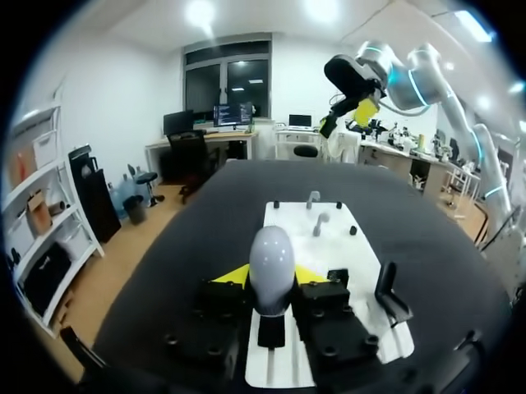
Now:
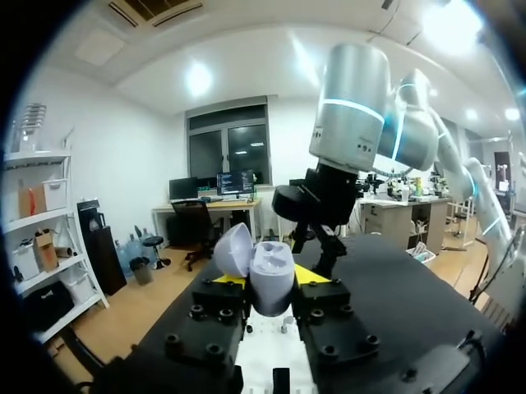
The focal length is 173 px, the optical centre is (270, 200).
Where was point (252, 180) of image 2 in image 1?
[251, 112]
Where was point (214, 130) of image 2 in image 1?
[212, 64]
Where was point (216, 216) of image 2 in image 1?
[212, 146]
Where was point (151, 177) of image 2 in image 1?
[145, 114]
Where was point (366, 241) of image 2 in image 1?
[371, 171]
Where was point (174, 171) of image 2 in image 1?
[169, 105]
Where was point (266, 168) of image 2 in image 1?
[266, 103]
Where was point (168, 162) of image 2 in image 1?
[161, 97]
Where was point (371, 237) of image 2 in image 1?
[377, 169]
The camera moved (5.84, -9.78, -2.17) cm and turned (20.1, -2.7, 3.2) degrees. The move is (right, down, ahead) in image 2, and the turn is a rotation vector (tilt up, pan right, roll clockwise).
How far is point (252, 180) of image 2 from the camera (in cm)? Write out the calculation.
Match in image 1: (251, 112)
Lens distortion: too large to triangulate
Depth by eye ≈ 254.0 cm
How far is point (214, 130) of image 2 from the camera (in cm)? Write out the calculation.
Match in image 1: (212, 64)
Lens distortion: too large to triangulate
Depth by eye ≈ 296.5 cm
